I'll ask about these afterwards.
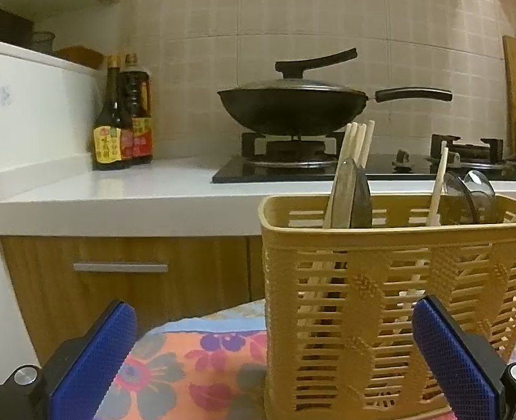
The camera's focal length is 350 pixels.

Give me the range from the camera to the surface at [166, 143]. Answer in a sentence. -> The surface at [166, 143] appears at a camera distance of 98.7 centimetres.
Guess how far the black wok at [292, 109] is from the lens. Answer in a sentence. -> The depth at the black wok at [292, 109] is 60.3 centimetres.
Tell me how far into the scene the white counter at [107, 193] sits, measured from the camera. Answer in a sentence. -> The depth of the white counter at [107, 193] is 44.6 centimetres.
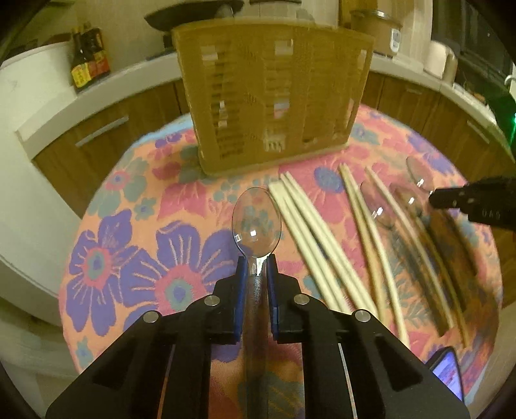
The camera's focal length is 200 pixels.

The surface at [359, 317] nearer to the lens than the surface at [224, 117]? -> Yes
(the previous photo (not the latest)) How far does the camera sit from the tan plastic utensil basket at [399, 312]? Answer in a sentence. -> From the lens, the tan plastic utensil basket at [399, 312] is about 16.8 centimetres away.
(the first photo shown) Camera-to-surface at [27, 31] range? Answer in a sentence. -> The depth at the surface at [27, 31] is 84.2 centimetres.
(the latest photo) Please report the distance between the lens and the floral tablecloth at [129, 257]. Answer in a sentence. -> The distance between the lens and the floral tablecloth at [129, 257] is 14.2 centimetres.
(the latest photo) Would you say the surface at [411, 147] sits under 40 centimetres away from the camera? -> Yes
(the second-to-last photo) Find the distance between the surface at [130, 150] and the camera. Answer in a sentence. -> From where the picture was taken, the surface at [130, 150] is about 77.1 centimetres away.
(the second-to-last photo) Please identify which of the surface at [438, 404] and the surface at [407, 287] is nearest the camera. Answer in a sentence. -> Of the two, the surface at [438, 404] and the surface at [407, 287], the one nearest the camera is the surface at [407, 287].
